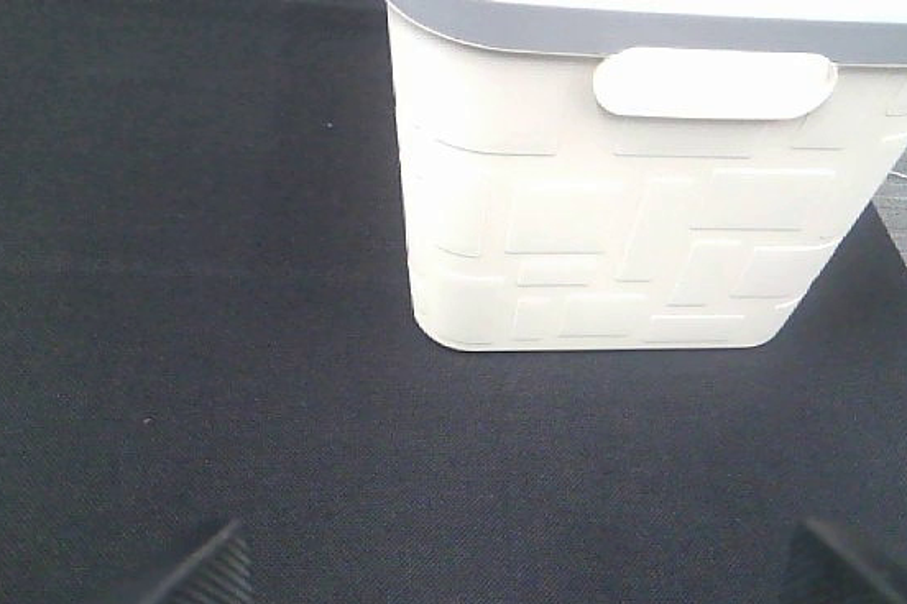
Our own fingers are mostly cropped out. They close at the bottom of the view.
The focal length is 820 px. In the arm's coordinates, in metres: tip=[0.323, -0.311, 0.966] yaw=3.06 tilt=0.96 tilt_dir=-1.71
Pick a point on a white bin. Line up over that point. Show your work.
White bin: at (651, 181)
Spot straight below the gripper: below the image
Offset right in the image ≈ 0.070 m
Offset up in the image ≈ 0.214 m
Image right, in the arm's axes = (cos(yaw), sin(yaw)) = (cos(3.06), sin(3.06)) = (-0.997, 0.082)
Image up, in the arm's axes = (-sin(yaw), cos(yaw)) = (-0.082, -0.997)
Move = offset right · image right + offset up · image up = 0.070 · (-0.997, 0.082) + 0.214 · (-0.082, -0.997) = (-0.087, -0.208) m
Target = tip + move = (0.323, -0.311) + (-0.087, -0.208) = (0.236, -0.519) m
Length of the move = √((-0.087)² + (-0.208)²) = 0.225 m
Lined up to begin with (within 0.02 m)? 0.225 ≥ 0.02, so no
